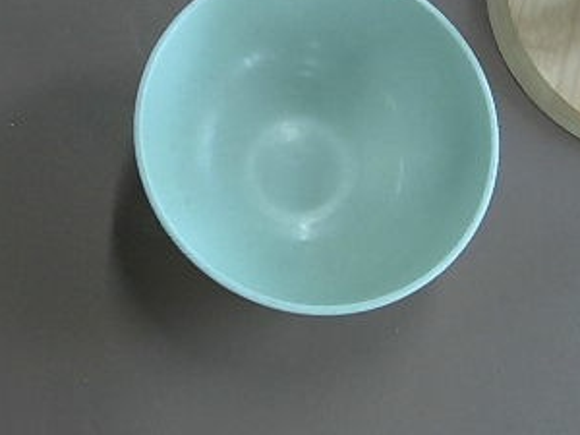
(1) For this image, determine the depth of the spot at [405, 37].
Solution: About 14 inches.
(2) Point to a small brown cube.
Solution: I'd need a view that shows the small brown cube, and this one doesn't.
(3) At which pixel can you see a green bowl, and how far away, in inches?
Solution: [318, 132], 15 inches
